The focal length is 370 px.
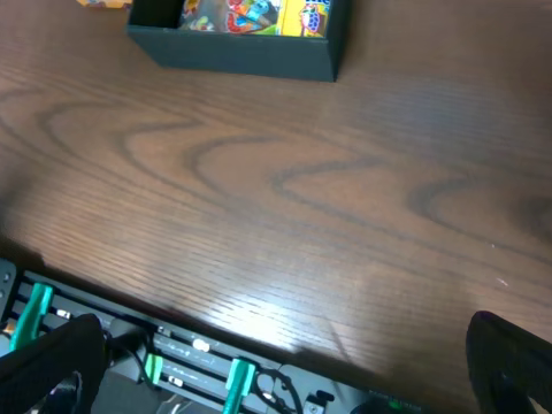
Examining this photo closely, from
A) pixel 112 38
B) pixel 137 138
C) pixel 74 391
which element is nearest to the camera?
pixel 74 391

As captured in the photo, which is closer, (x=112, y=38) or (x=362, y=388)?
(x=362, y=388)

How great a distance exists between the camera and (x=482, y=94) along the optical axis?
0.350 metres

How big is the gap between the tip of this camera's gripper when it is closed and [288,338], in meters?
0.278

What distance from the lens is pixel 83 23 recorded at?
46.4 cm

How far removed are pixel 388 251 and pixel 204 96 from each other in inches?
10.06

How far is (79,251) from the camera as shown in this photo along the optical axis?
420mm

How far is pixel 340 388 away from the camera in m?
0.316

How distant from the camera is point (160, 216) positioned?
0.404 metres

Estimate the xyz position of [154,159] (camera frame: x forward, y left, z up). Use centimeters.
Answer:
(41.5, 13.5, 5.3)

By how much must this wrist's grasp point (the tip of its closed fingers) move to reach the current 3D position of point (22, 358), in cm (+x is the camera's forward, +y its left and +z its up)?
(-2.3, 5.0, 0.5)

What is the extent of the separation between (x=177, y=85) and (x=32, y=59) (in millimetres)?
212

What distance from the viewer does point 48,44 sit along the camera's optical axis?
1.545 ft

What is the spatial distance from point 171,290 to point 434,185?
0.281 metres

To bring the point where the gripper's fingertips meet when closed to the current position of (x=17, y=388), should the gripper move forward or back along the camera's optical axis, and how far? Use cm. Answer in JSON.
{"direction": "back", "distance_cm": 2.6}

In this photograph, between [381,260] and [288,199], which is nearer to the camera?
[381,260]

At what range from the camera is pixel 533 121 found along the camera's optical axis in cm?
33.7

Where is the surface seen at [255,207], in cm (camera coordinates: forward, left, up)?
(38.3, 2.0, -0.1)

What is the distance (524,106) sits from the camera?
34.1 cm

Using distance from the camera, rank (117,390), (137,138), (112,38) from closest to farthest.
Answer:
(117,390)
(137,138)
(112,38)

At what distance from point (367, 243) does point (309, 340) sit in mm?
107

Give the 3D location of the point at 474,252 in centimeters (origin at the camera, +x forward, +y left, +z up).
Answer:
(33.3, -17.9, -4.1)

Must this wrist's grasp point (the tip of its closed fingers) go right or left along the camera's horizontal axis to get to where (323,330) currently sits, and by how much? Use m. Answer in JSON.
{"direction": "right", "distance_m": 0.044}

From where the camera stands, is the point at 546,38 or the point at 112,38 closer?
the point at 546,38

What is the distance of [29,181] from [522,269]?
0.535 metres

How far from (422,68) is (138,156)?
0.315 metres

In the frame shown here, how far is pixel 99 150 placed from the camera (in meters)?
0.433
